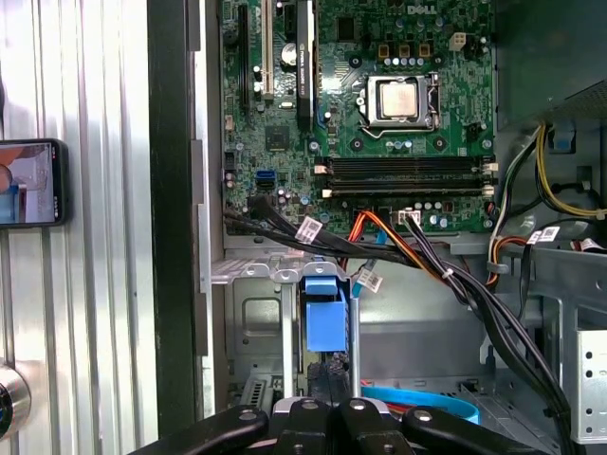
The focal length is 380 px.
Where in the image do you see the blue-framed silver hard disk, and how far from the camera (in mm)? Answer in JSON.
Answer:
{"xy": [325, 317], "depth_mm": 199}

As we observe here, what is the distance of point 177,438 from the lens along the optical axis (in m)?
0.095

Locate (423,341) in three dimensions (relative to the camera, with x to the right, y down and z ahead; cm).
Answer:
(11.5, 10.5, 35.7)

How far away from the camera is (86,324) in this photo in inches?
13.98

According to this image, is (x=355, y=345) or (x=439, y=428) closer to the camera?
(x=439, y=428)

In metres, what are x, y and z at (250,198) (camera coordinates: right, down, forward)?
(-0.042, -0.027, 0.302)

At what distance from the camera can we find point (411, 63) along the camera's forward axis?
329 millimetres

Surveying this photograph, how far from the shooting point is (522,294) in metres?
0.274

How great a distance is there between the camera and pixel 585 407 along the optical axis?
0.196 m

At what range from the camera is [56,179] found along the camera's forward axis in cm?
33.7

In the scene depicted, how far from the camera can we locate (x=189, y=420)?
0.595ft

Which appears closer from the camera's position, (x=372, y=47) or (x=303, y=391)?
(x=303, y=391)

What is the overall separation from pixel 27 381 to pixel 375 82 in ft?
1.410

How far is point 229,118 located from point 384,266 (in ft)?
0.646

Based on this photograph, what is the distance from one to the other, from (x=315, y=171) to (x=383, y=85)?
3.96 inches

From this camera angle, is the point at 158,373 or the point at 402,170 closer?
the point at 158,373

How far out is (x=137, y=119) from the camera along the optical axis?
13.73 inches

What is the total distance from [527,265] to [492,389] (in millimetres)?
141
